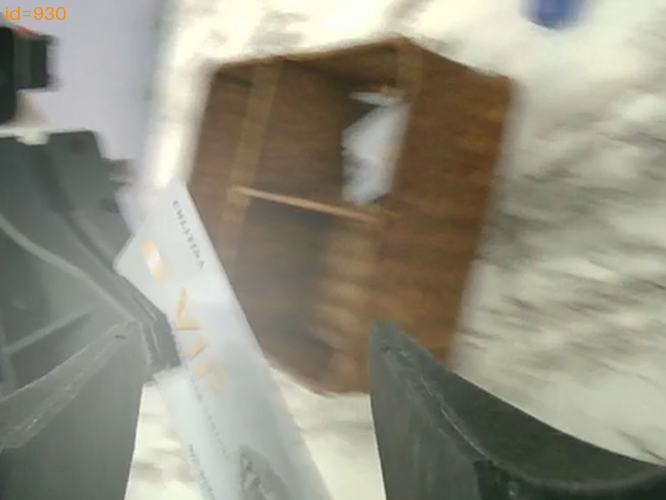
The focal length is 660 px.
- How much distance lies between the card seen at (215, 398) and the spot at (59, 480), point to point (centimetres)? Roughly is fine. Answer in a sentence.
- The card seen at (215, 398) and the spot at (59, 480) are 7 cm apart.
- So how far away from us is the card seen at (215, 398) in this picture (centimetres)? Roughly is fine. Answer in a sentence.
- The card seen at (215, 398) has a depth from the camera of 16 cm.
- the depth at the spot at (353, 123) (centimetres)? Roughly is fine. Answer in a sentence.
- Seen from the camera, the spot at (353, 123) lies at a depth of 48 cm.
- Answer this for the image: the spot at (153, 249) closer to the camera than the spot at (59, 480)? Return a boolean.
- False
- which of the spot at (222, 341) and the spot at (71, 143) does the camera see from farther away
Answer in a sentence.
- Of the spot at (222, 341) and the spot at (71, 143), the more distant from the viewpoint is the spot at (71, 143).
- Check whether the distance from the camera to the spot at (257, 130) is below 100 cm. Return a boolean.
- True
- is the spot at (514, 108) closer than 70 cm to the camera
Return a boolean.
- True
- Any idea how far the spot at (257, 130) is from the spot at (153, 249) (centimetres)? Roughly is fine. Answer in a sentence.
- The vector from the spot at (257, 130) to the spot at (153, 249) has a length of 30 cm.
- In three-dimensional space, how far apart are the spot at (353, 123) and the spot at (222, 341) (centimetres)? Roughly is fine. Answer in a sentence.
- A straight line from the spot at (353, 123) to the spot at (222, 341) would be 35 cm long.
